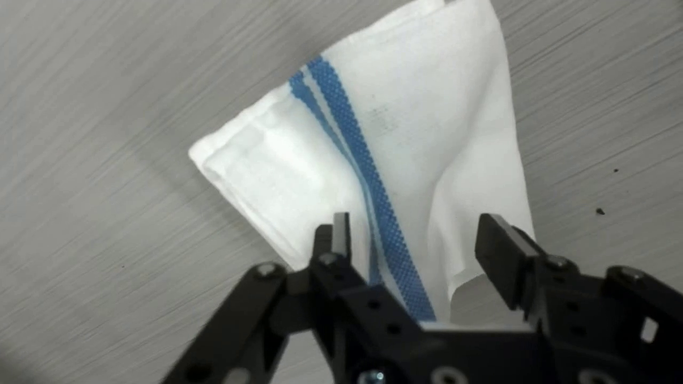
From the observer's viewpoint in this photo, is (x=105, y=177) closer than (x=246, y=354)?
No

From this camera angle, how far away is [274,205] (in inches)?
7.31

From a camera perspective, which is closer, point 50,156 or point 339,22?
point 339,22

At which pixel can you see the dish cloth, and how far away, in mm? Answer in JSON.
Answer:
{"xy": [421, 127], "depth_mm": 168}

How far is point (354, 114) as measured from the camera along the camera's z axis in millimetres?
166

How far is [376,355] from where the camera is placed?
8.3 cm

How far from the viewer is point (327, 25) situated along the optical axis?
0.175 metres

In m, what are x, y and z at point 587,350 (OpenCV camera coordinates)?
(0.050, 0.032, 0.080)

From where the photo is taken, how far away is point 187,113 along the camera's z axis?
0.201 metres

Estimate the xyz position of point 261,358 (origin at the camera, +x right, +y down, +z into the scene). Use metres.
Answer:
(-0.020, 0.041, 0.097)

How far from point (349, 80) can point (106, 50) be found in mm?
120

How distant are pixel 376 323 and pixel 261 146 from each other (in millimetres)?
112

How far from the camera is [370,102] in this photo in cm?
16.4

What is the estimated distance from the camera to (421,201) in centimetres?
18.2

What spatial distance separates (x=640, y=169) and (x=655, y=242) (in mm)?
52

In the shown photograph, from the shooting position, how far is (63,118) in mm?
206

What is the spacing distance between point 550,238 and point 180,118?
21.5cm

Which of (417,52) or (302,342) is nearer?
(417,52)
